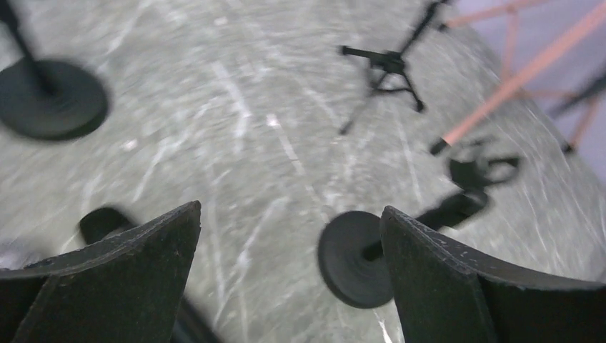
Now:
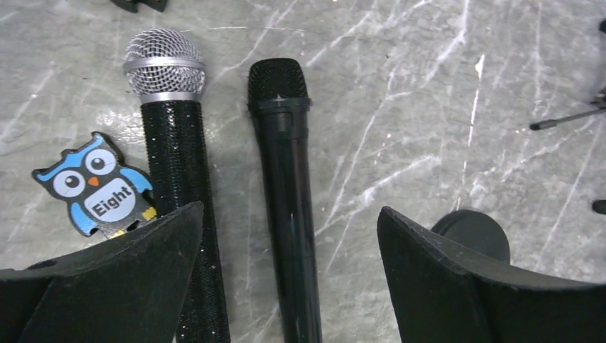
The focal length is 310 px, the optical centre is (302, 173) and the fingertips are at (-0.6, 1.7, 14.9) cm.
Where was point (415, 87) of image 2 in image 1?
[232, 163]
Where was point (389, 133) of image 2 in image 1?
[232, 205]
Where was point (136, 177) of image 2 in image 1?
out of view
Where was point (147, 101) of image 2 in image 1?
out of view
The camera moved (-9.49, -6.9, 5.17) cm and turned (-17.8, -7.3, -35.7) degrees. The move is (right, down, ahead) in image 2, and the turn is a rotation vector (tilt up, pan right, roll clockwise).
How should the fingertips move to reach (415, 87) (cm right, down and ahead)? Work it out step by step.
Same point in image 1: (232, 163)
Lens distortion: small
With the camera's turn undone = (232, 163) rotated by (17.8, 7.3, 35.7) degrees = (317, 39)
Parallax in x = 317 - 415 = -98 px
Pixels from centre = 317 - 302 = 15 px
Depth = (focal length * move right - pixels from centre * move ahead) / parallax = (310 * (-9.49) - 15 * 5.17) / (-98) = (-2941.9 - 77.55) / (-98) = -3019.45 / (-98) = 30.8 cm
Right of the camera ≈ 11.4 cm
Down from the camera ≈ -8.6 cm
Offset = (right, down, depth) - fingertips = (11.4, -8.6, 30.8) - (-0.6, 1.7, 14.9) = (12.0, -10.3, 15.9) cm
Between the fingers? no
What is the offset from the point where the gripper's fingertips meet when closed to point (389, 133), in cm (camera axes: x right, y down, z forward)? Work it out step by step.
Same point in image 1: (232, 205)
Lens distortion: small
With the camera's turn undone = (232, 205) rotated by (17.8, 7.3, 35.7) degrees = (293, 78)
Parallax in x = 293 - 389 = -96 px
Pixels from centre = 293 - 302 = -9 px
Depth = (focal length * move right - pixels from centre * move ahead) / parallax = (310 * (-9.49) - (-9) * 5.17) / (-96) = (-2941.9 - (-46.53)) / (-96) = -2895.37 / (-96) = 30.2 cm
Right of the camera = (x - centre x) * depth / focal length = (389 - 302) * 30.2 / 310 = 8.5 cm
Down from the camera = (y - centre y) * depth / focal length = (133 - 173) * 30.2 / 310 = -3.9 cm
Offset = (right, down, depth) - fingertips = (8.5, -3.9, 30.2) - (-0.6, 1.7, 14.9) = (9.1, -5.6, 15.3) cm
Between the fingers? no
